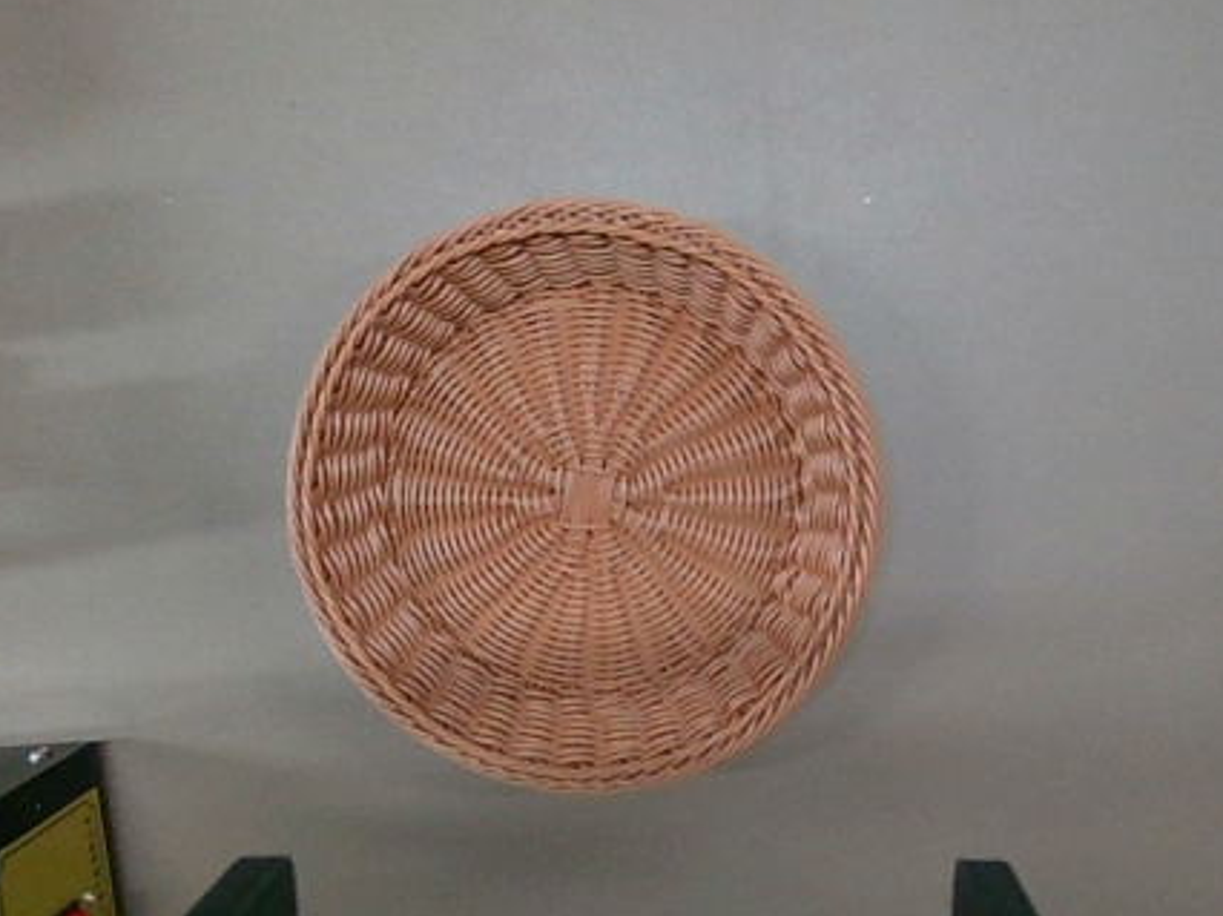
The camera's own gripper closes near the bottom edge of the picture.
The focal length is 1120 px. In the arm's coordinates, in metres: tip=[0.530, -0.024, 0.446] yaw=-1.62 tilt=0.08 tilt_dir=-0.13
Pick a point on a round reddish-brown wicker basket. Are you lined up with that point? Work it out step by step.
Round reddish-brown wicker basket: pixel (584, 469)
Spot straight below the gripper: (685, 543)
Error right in the image ~ -0.053 m
Error up in the image ~ 0.041 m
Image right, in the arm's axes = (cos(yaw), sin(yaw)) = (cos(-1.62), sin(-1.62)) = (-0.049, -0.999)
Image up, in the arm's axes = (-sin(yaw), cos(yaw)) = (0.999, -0.049)
Move = error right * image right + error up * image up = -0.053 * (-0.049, -0.999) + 0.041 * (0.999, -0.049) = (0.044, 0.051) m
Target = tip + move = (0.530, -0.024) + (0.044, 0.051) = (0.574, 0.027) m
Length of the move = sqrt(0.044**2 + 0.051**2) = 0.067 m
Lined up (within 0.02 m)? 0.067 >= 0.02, so no
